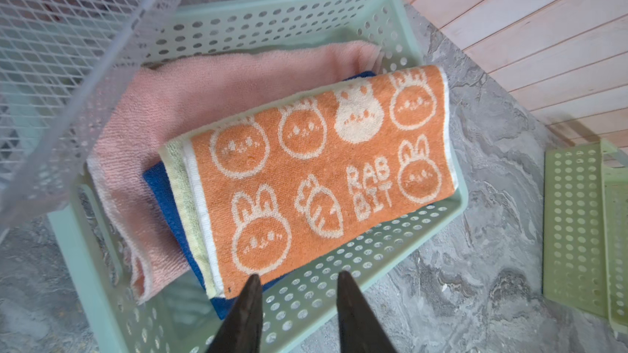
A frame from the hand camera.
Operator: Toward the pink towel at x=201, y=85 in the image: is the blue towel at x=166, y=200 moved up or down?
Robot: Up.
Operator: Is the width of the orange rabbit towel at x=320, y=177 smaller than 7 in? Reply YES or NO.
Robot: YES.
Operator: Compared with the blue towel at x=166, y=200, which side is the orange rabbit towel at x=320, y=177 on in the image, left or right?
Robot: Right.
Operator: To reach the pink towel at x=201, y=85 in this image, which way should the pale yellow towel at x=189, y=204 go vertically?
Robot: Up.
